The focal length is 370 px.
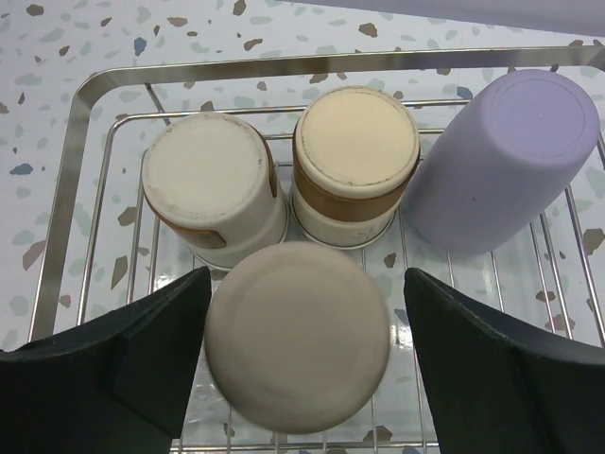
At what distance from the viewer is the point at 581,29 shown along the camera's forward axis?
1.106 ft

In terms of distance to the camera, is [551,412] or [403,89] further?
[403,89]

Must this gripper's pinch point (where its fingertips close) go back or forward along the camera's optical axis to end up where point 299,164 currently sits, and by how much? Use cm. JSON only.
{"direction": "forward", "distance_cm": 4.3}

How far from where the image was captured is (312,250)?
132mm

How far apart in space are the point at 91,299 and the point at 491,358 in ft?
0.959

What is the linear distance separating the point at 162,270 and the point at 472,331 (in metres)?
0.252

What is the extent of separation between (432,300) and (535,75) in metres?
0.126

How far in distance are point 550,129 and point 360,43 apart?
9.08 inches

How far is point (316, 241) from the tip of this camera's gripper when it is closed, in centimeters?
10.9

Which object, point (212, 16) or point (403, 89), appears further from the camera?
point (212, 16)

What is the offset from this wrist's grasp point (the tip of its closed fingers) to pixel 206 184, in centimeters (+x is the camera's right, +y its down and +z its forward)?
(-5.0, -4.1, 3.4)

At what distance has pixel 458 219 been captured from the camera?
213mm

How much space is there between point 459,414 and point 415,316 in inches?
1.68

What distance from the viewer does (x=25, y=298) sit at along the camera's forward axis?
0.286m

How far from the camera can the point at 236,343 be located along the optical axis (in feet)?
0.384

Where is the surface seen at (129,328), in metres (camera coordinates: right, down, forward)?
(-0.042, 0.022, 0.085)

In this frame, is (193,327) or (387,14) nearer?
(193,327)

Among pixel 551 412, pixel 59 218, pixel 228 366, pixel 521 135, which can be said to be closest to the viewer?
pixel 551 412

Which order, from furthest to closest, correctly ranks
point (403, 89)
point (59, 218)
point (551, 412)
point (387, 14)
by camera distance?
1. point (387, 14)
2. point (403, 89)
3. point (59, 218)
4. point (551, 412)

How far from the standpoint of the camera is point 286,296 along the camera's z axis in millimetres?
123

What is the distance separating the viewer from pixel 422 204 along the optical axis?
239mm

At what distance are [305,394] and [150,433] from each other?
0.043m

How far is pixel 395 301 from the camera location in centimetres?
27.4

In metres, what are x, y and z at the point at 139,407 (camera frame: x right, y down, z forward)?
(-0.041, 0.042, 0.088)

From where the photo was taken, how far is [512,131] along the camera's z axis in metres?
0.163

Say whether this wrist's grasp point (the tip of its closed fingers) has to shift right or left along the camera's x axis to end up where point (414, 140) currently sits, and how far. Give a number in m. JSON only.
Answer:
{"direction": "right", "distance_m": 0.055}

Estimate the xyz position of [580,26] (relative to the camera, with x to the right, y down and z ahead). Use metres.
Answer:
(0.248, -0.189, 0.336)
